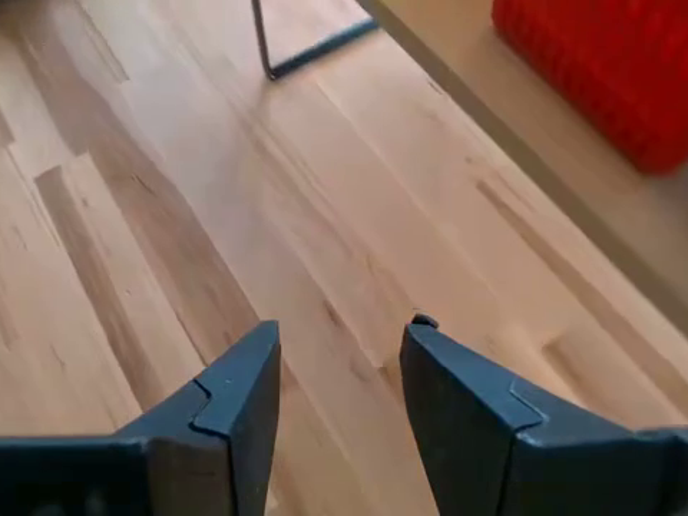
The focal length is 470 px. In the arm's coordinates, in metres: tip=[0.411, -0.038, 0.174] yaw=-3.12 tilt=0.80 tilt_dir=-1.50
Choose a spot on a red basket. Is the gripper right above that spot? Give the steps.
Red basket: pixel (642, 58)
Going straight down, the gripper lands at: (333, 421)
Gap right in the picture ≈ 0.093 m
Gap up in the picture ≈ 0.083 m
Picture right, in the arm's axes = (cos(yaw), sin(yaw)) = (cos(-3.12), sin(-3.12)) = (-1.000, -0.022)
Picture up, in the arm's axes = (-sin(yaw), cos(yaw)) = (0.022, -1.000)
Move = gap right × picture right + gap up × picture up = 0.093 × (-1.000, -0.022) + 0.083 × (0.022, -1.000) = (-0.091, -0.085) m
Goal = tip + move = (0.411, -0.038) + (-0.091, -0.085) = (0.320, -0.123) m
Length of the move = √((-0.091)² + (-0.085)²) = 0.125 m
Lined up (within 0.02 m)? 0.125 ≥ 0.02, so no
